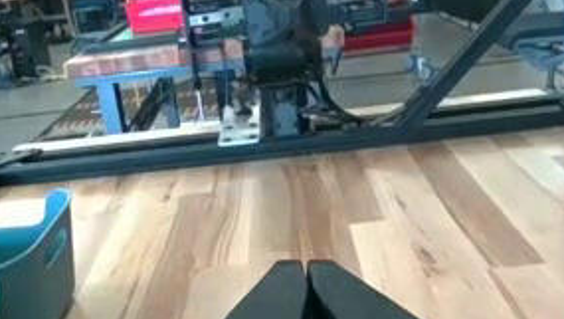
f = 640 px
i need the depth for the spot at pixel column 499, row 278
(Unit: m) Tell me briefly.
Approximately 0.46 metres.
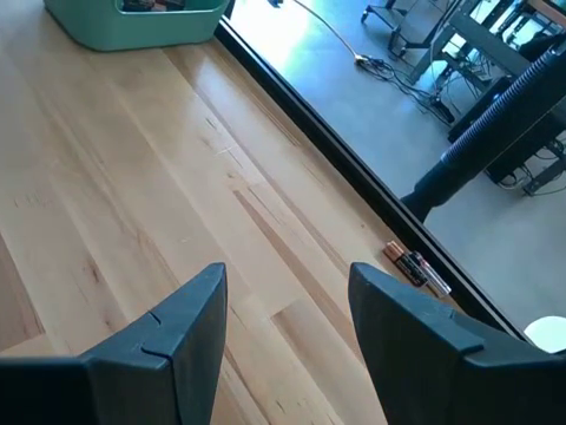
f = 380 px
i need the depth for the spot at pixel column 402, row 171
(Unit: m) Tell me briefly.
Approximately 2.25 metres.
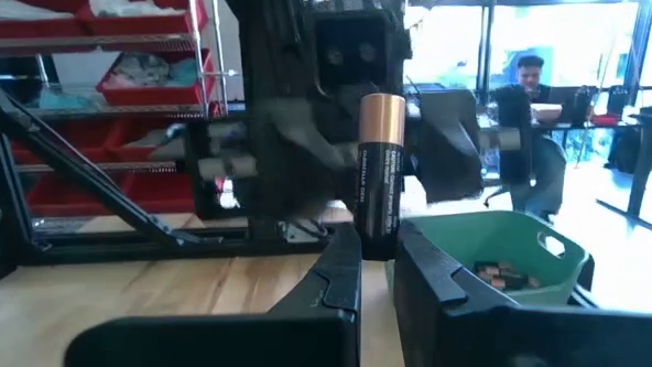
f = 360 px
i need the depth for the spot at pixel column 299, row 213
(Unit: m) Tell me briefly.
Approximately 0.18 metres.
